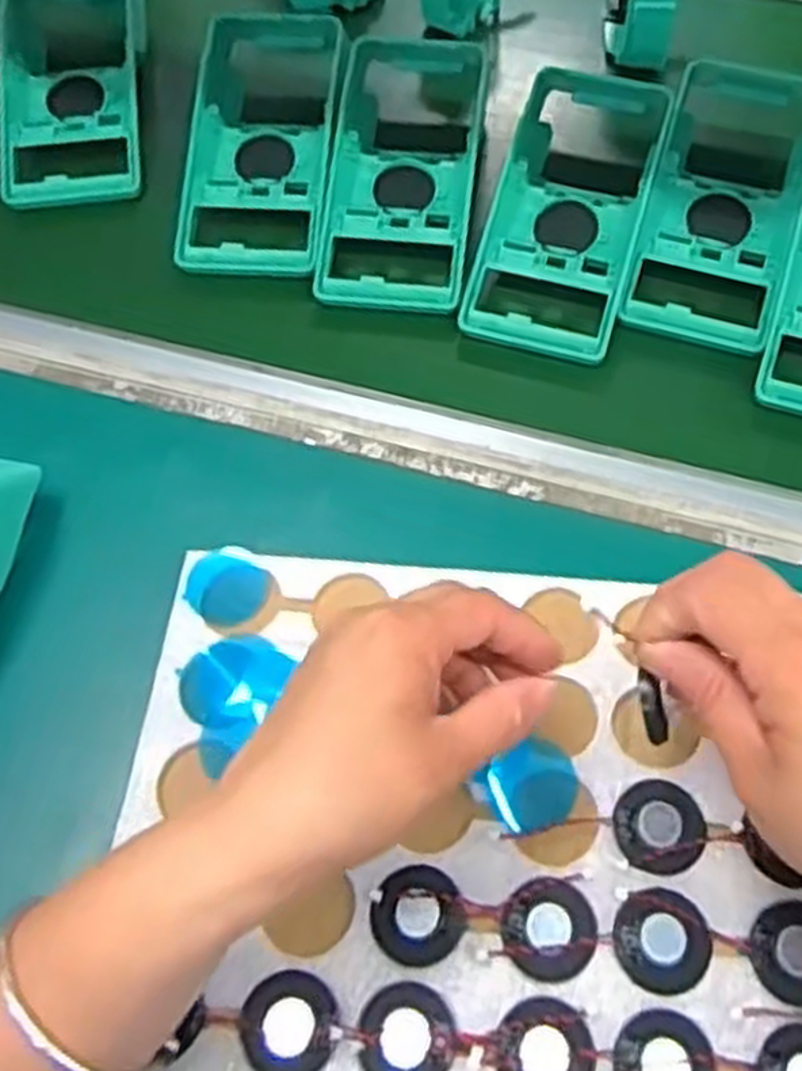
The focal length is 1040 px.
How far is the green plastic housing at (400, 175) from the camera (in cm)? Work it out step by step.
Opposite edges: (423, 37), (387, 311)
Actual size ≈ 15.9 cm
Apparent size = √((423 − 387)² + (311 − 37)²) = 276 px
Distance from the camera = focal length × actual size ÷ apparent size = 1040 × 15.9 ÷ 276 = 59.9 cm
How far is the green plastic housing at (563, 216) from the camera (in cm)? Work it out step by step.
Opposite edges: (603, 74), (528, 354)
Actual size ≈ 16.0 cm
Apparent size = √((603 − 528)² + (354 − 74)²) = 290 px
Distance from the camera = focal length × actual size ÷ apparent size = 1040 × 16.0 ÷ 290 = 57.4 cm
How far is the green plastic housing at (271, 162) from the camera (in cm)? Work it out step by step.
Opposite edges: (280, 13), (239, 276)
Actual size ≈ 15.7 cm
Apparent size = √((280 − 239)² + (276 − 13)²) = 266 px
Distance from the camera = focal length × actual size ÷ apparent size = 1040 × 15.7 ÷ 266 = 61.4 cm
